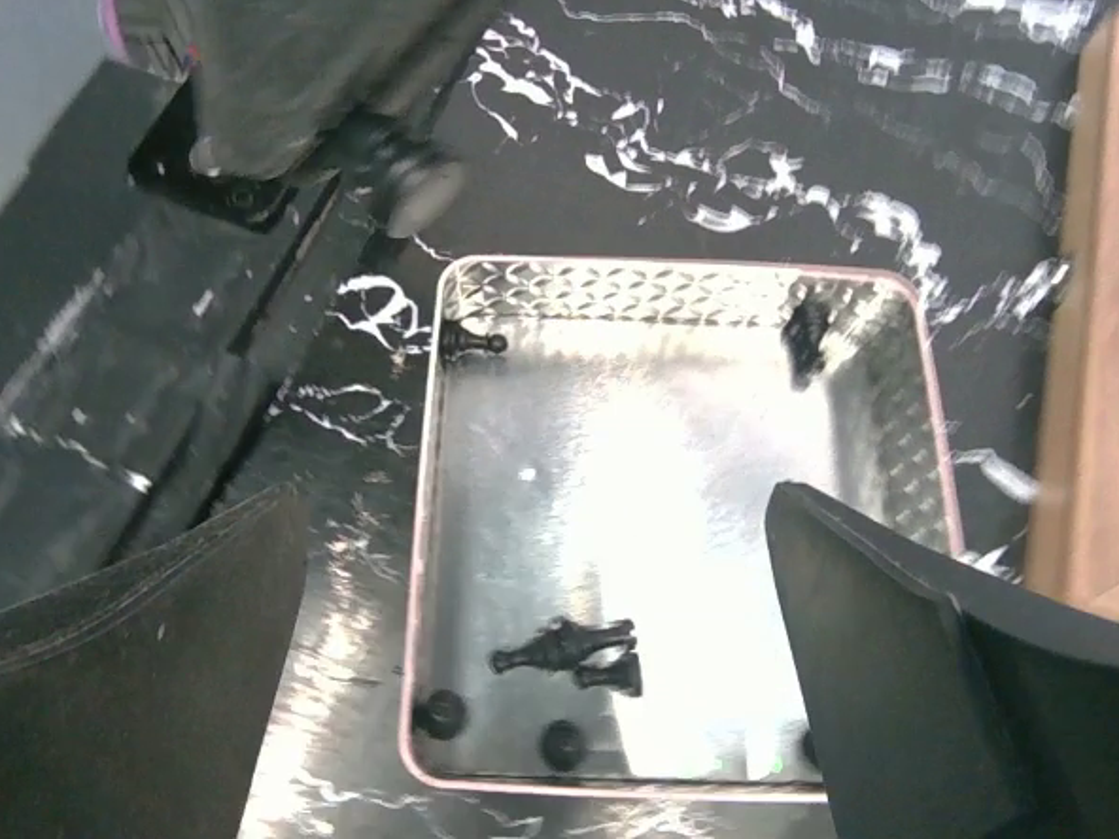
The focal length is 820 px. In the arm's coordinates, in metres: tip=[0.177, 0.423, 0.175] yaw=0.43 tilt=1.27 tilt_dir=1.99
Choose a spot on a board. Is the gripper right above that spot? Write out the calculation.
Board: pixel (1112, 310)
Spot straight below the gripper: (523, 616)
Offset right in the picture ≈ 0.232 m
Offset up in the picture ≈ 0.112 m
Picture right, in the arm's axes = (cos(yaw), sin(yaw)) = (cos(0.43), sin(0.43)) = (0.909, 0.417)
Picture up, in the arm's axes = (-sin(yaw), cos(yaw)) = (-0.417, 0.909)
Move = offset right × picture right + offset up × picture up = 0.232 × (0.909, 0.417) + 0.112 × (-0.417, 0.909) = (0.164, 0.199) m
New position = tip + move = (0.177, 0.423) + (0.164, 0.199) = (0.341, 0.622) m
Distance to move = √(0.164² + 0.199²) = 0.258 m
Lined up (within 0.02 m)? 0.258 ≥ 0.02, so no
